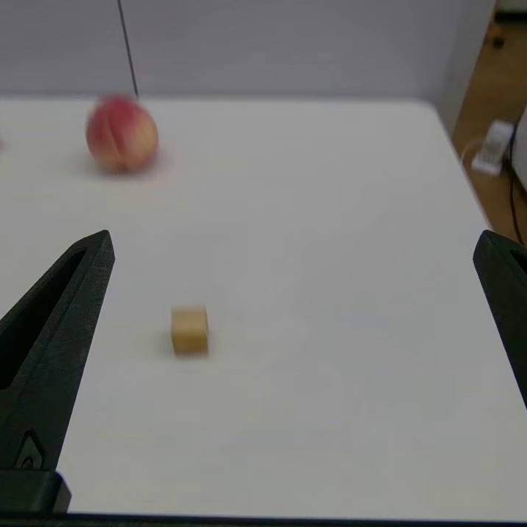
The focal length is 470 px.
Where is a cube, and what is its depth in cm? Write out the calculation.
Location: (190, 317)
Opposite edges: (188, 307), (190, 355)
Size in pixels = sqrt((190 - 188)^2 + (355 - 307)^2) = 48 px
Physical size ≈ 3.7 cm
Depth = focal length * physical size / size in pixels = 470 * 3.7 / 48 = 36.2 cm
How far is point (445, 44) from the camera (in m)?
0.621
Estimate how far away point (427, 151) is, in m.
0.598
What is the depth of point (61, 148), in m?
0.599
